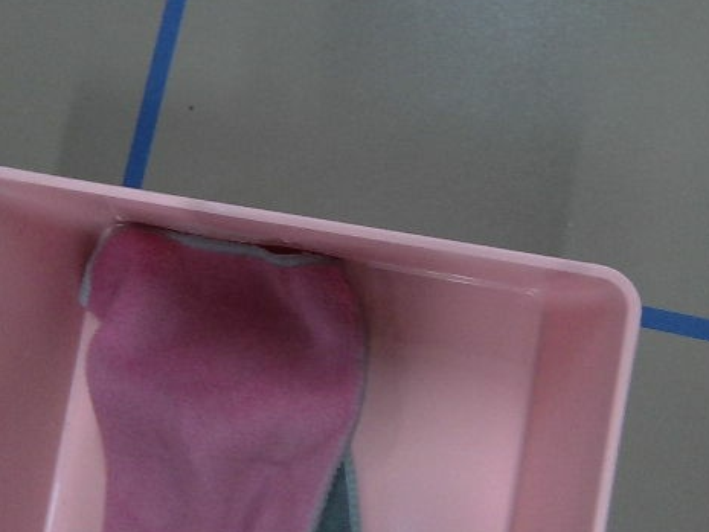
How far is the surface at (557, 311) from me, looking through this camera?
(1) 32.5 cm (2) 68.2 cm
1
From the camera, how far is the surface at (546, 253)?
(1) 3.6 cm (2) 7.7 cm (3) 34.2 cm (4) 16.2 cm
3
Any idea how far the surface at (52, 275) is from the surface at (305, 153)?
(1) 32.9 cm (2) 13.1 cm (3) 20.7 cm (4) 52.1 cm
2
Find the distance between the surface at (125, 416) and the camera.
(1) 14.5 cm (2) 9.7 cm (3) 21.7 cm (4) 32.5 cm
4
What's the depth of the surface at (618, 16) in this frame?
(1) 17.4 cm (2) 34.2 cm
2
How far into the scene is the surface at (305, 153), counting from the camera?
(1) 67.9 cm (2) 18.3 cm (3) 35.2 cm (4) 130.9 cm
3
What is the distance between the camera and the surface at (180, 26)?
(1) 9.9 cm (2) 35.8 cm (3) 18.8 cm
2
